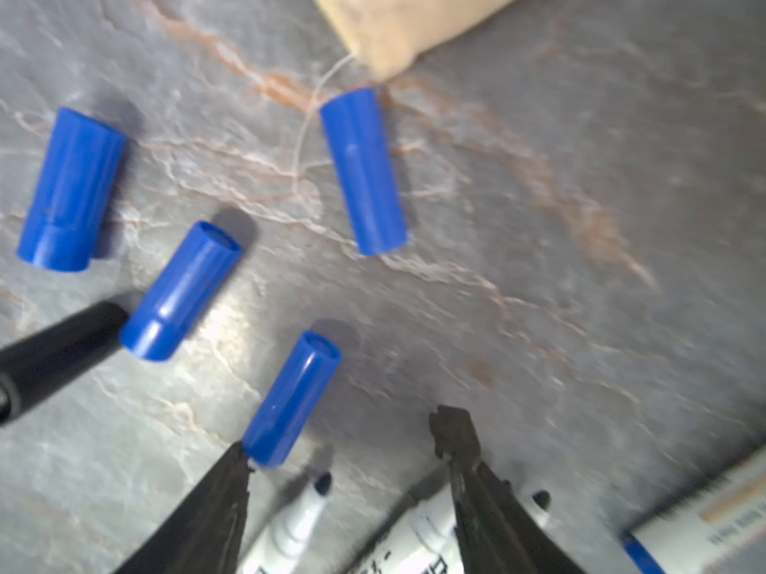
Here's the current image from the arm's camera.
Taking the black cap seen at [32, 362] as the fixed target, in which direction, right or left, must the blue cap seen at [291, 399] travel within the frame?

Left

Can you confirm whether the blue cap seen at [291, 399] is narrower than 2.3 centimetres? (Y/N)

Y

